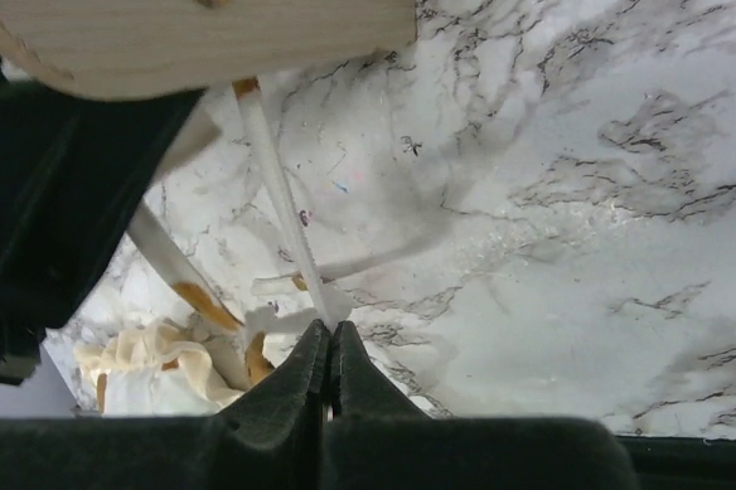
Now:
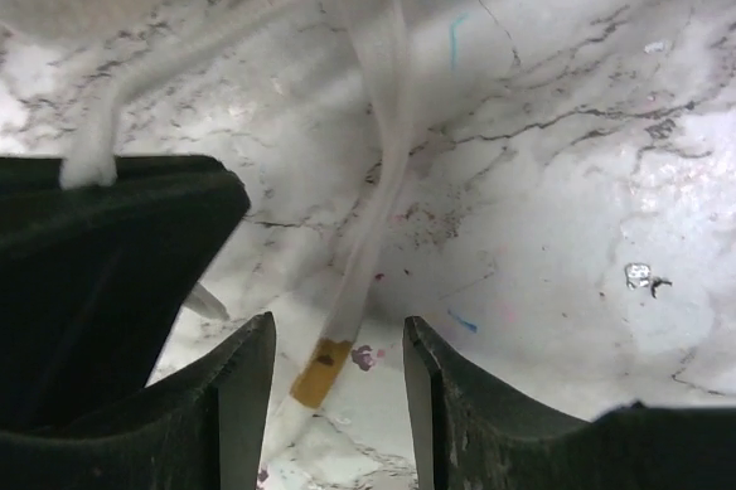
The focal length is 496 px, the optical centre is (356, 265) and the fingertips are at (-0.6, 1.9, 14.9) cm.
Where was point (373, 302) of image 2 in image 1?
[300, 182]
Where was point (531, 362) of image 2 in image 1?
[375, 207]
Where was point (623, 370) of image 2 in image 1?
[417, 206]
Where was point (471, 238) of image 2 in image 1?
[331, 134]
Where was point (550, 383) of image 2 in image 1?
[388, 220]
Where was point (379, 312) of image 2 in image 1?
[304, 188]
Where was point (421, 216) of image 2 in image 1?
[307, 125]
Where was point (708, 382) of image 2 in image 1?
[459, 206]
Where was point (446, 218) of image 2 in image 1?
[317, 124]
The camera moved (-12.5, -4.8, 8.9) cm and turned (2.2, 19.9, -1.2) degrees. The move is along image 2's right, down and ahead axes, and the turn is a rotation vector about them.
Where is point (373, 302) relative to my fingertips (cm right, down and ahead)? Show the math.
Same point in image 1: (300, 182)
Lens distortion: small
With the camera's turn undone = (300, 182) rotated by (-2.2, -19.9, 1.2) degrees = (113, 191)
Disparity in x = 113 - 373 = -260 px
Pixels from centre = 113 - 356 = -243 px
Depth = (focal length * move right - pixels from centre * move ahead) / disparity = (496 * (-12.5) - (-243) * 8.9) / (-260) = (-6200 - (-2162.7)) / (-260) = -4037.3 / (-260) = 15.5 cm
Right of the camera = (x - centre x) * depth / focal length = (373 - 356) * 15.5 / 496 = 0.5 cm
Down from the camera = (y - centre y) * depth / focal length = (302 - 265) * 15.5 / 496 = 1.2 cm
Offset = (right, down, depth) - fingertips = (0.5, 1.2, 15.5) - (-0.6, 1.9, 14.9) = (1.1, -0.7, 0.6) cm
Between the fingers? maybe
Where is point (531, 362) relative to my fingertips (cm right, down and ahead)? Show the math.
Same point in image 1: (375, 207)
Lens distortion: small
With the camera's turn undone = (375, 207) rotated by (-2.2, -19.9, 1.2) degrees = (199, 223)
Disparity in x = 199 - 531 = -332 px
Pixels from centre = 199 - 356 = -157 px
Depth = (focal length * move right - pixels from centre * move ahead) / disparity = (496 * (-12.5) - (-157) * 8.9) / (-332) = (-6200 - (-1397.3)) / (-332) = -4802.7 / (-332) = 14.5 cm
Right of the camera = (x - centre x) * depth / focal length = (531 - 356) * 14.5 / 496 = 5.1 cm
Down from the camera = (y - centre y) * depth / focal length = (362 - 265) * 14.5 / 496 = 2.8 cm
Offset = (right, down, depth) - fingertips = (5.1, 2.8, 14.5) - (-0.6, 1.9, 14.9) = (5.7, 0.9, -0.4) cm
Between the fingers? no
